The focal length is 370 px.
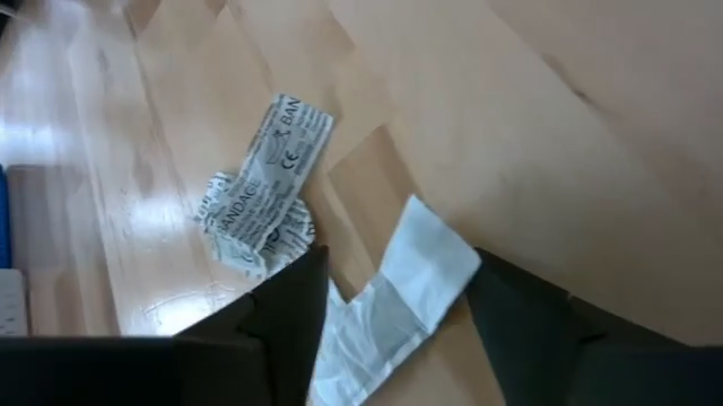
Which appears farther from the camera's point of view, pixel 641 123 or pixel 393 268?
pixel 393 268

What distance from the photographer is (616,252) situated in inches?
3.75

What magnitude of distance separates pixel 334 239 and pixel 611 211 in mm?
92

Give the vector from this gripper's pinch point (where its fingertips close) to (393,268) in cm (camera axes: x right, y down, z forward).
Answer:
(0.0, 0.1, 1.0)

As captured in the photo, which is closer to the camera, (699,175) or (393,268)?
(699,175)

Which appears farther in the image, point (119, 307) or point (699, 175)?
point (119, 307)

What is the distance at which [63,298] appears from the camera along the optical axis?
279 mm

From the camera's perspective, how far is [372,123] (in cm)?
14.1

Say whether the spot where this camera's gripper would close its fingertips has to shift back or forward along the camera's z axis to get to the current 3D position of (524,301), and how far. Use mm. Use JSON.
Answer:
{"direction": "back", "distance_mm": 36}

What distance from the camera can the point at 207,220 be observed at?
0.160 meters

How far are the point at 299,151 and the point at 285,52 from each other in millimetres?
53

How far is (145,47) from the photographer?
0.250 metres

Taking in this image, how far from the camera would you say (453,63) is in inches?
4.93

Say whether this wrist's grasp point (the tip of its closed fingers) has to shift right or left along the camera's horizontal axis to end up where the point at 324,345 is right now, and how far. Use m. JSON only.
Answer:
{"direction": "left", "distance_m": 0.024}

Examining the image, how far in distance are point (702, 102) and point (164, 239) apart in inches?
9.38

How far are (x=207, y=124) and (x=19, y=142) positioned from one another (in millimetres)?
333

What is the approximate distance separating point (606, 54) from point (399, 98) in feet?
0.212

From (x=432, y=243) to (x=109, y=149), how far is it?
0.866 ft

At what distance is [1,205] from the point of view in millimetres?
372

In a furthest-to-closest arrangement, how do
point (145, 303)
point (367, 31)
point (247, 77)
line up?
point (145, 303) → point (247, 77) → point (367, 31)

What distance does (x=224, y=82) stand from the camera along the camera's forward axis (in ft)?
0.641

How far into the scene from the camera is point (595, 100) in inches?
3.98

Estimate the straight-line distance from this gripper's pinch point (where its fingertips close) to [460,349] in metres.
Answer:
0.033

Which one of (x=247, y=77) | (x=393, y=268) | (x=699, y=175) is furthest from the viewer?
(x=247, y=77)

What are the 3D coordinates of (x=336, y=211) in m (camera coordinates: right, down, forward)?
(-0.011, 0.002, 0.146)

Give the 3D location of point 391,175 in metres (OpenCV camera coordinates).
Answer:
(0.010, -0.011, 0.134)

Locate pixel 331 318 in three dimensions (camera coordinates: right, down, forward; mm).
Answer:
(-12, 41, 134)
